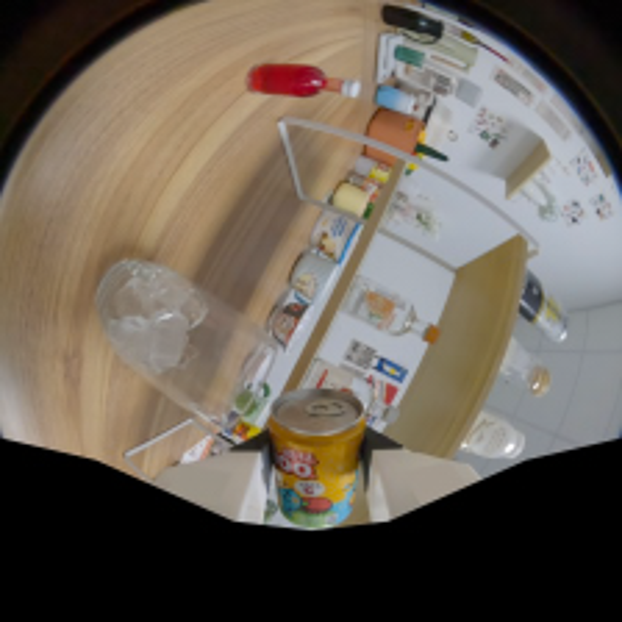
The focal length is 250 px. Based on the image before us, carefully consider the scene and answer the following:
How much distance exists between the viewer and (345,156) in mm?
529

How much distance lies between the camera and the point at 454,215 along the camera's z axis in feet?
3.992

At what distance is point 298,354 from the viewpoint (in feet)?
6.606

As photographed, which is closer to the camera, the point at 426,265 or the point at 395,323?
the point at 395,323

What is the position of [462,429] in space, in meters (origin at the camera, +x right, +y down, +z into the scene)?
(0.142, 0.109, 0.175)

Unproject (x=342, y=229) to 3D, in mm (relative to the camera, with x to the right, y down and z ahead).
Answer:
(79, -207, 573)

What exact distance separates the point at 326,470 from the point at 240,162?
0.897 feet

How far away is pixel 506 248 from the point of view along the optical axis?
21.8cm

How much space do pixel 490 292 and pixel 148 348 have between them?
1.088 feet

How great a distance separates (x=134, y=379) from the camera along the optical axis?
0.205 m

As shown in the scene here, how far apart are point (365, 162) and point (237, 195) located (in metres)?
0.579

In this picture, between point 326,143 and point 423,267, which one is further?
point 423,267

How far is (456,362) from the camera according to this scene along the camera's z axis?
253 millimetres

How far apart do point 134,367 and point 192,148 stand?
0.171 meters

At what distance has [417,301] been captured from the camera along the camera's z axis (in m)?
1.971

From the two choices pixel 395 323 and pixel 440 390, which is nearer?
pixel 395 323

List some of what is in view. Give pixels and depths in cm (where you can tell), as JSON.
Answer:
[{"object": "ice-filled glass", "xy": [156, 323]}, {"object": "yellow can", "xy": [317, 465], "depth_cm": 9.4}, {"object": "wooden bench", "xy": [154, 167], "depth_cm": 12.3}]

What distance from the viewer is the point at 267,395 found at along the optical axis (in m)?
0.669
